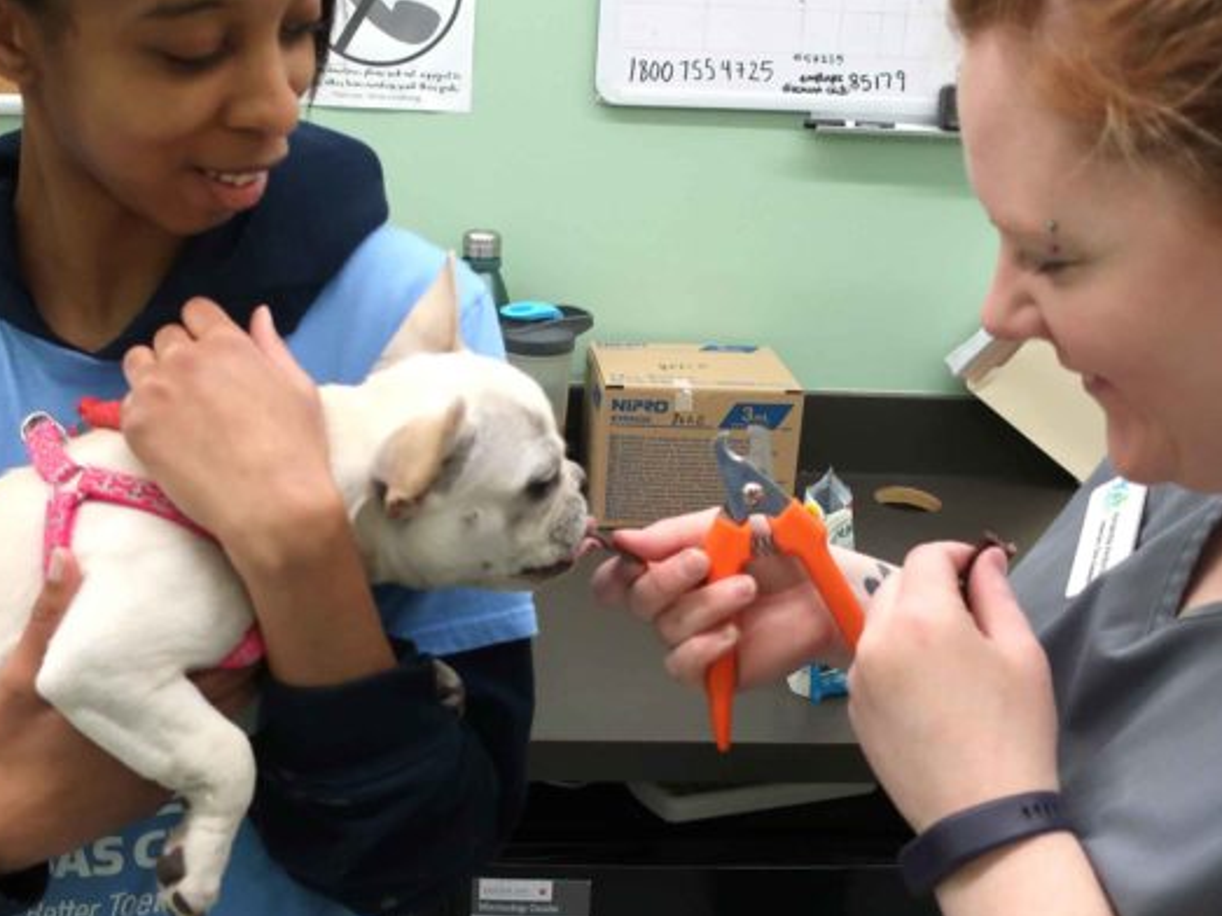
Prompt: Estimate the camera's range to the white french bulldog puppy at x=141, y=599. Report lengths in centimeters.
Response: 69.6 cm

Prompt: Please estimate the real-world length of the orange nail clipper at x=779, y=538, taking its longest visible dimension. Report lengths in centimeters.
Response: 15.6 cm

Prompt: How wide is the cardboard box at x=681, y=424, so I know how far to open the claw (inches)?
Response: 5.4 in

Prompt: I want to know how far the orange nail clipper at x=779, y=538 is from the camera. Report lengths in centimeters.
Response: 78.7 cm

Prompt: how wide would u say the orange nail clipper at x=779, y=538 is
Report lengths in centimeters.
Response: 6.0 cm

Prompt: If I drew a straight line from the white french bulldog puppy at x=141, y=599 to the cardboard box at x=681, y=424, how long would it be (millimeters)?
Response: 674 mm

